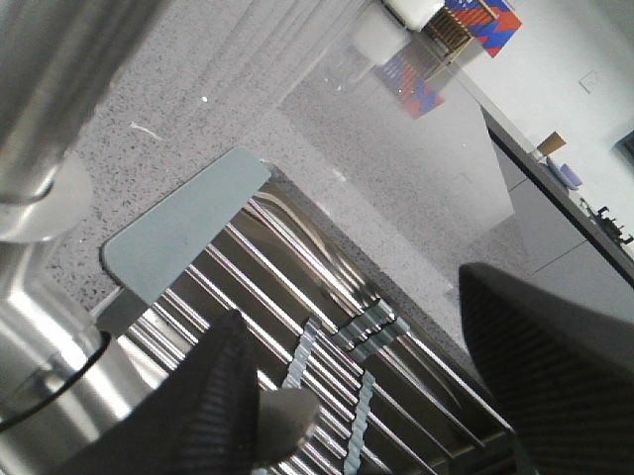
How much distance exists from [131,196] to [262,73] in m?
0.32

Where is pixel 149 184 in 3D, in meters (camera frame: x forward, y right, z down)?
(0.296, -0.094, -0.020)

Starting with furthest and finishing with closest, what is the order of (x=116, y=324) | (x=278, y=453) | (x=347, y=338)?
(x=347, y=338), (x=116, y=324), (x=278, y=453)

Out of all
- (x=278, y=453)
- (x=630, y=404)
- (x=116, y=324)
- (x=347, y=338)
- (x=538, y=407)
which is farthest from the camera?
(x=347, y=338)

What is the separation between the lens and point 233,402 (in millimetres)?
93

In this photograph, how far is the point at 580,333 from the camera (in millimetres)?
77

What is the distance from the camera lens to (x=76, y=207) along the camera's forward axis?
4.86 inches

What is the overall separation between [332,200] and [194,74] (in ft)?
0.56

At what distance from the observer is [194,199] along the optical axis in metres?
0.32

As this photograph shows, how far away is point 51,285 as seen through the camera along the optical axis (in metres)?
0.14

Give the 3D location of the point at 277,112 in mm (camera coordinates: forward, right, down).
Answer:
(517, -29, -111)

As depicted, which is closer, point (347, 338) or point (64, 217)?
point (64, 217)

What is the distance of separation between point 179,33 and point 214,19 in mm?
112

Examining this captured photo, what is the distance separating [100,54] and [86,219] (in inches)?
6.49

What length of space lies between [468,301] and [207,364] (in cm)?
6.1

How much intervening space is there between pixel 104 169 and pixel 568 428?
0.846ft

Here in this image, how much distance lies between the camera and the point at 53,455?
5.11 inches

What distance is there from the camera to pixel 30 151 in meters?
0.11

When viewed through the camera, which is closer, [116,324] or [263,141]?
[116,324]

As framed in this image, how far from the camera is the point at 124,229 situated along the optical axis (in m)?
0.26

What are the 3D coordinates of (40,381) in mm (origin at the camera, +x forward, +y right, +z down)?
(130, -70, 43)

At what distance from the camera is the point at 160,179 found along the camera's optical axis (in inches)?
12.13

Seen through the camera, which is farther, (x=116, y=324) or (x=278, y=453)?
(x=116, y=324)
